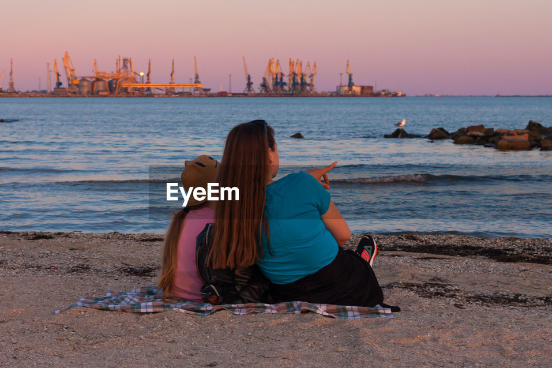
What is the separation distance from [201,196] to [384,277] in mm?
2006

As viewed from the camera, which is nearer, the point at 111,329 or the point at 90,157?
the point at 111,329

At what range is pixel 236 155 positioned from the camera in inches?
114

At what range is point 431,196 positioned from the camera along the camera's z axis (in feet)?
37.8

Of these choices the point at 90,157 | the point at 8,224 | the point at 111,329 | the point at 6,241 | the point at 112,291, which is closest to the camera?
the point at 111,329

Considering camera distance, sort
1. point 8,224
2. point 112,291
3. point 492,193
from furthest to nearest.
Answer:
point 492,193 → point 8,224 → point 112,291

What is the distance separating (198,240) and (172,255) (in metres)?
0.24

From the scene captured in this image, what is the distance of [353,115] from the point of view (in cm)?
5973

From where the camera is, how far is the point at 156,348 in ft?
9.66

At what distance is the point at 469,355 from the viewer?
9.48 ft

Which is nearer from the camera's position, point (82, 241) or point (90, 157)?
point (82, 241)

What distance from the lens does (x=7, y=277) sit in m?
4.53

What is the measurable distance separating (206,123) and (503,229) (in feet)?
123

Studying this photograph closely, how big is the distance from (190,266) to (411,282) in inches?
76.3

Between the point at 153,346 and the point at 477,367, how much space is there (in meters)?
1.53

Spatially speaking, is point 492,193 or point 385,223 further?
point 492,193

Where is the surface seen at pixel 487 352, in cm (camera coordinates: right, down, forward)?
(102, 81, 292)

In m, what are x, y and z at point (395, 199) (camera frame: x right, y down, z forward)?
(2.20, 0.28, 11.21)

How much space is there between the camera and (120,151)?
21047mm

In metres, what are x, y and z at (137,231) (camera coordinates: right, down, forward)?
(-1.88, 0.64, 8.18)

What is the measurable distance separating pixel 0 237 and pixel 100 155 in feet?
42.9

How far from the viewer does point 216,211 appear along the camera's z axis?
3027 millimetres

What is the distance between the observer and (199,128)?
36902mm
